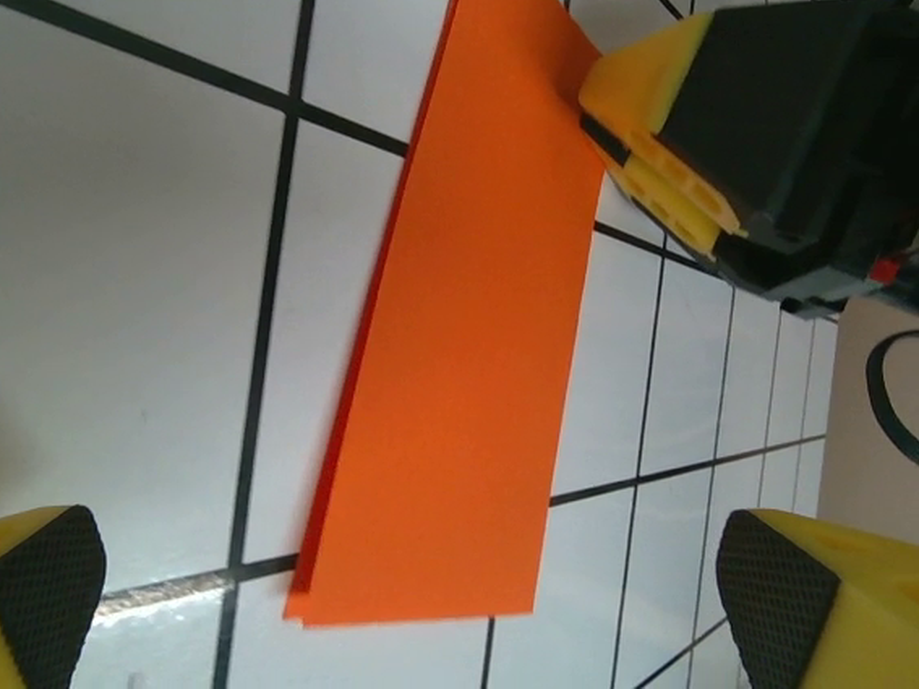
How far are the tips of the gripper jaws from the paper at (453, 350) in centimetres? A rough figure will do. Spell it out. nine centimetres
